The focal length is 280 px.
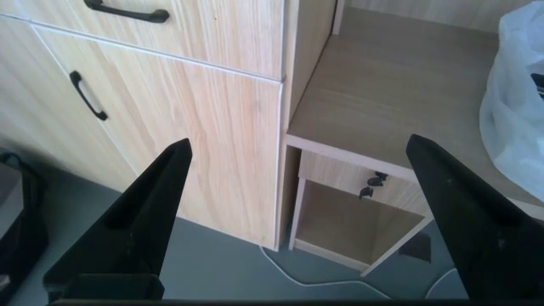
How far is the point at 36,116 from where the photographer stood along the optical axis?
2.418 ft

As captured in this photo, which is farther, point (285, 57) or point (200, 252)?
point (200, 252)

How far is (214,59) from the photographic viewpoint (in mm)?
384

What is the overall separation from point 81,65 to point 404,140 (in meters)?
0.572

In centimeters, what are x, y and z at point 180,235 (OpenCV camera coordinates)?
(-35.2, 28.4, 104.2)

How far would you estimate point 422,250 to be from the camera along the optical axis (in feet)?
3.490

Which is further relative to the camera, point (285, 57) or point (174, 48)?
point (174, 48)

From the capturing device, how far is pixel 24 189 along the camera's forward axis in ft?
3.043

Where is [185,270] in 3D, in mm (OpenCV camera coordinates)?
(-311, 387, 974)

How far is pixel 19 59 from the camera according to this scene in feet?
1.787

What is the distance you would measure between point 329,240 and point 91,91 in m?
0.783

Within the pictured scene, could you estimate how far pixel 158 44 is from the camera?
0.394 metres

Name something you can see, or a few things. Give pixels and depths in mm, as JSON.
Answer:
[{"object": "cabinet", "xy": [212, 76], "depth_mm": 407}]

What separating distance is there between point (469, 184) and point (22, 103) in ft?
3.077

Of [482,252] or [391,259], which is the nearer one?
[482,252]

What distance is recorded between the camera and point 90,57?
463 mm

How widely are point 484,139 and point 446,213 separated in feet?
1.514

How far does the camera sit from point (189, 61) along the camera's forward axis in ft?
1.314
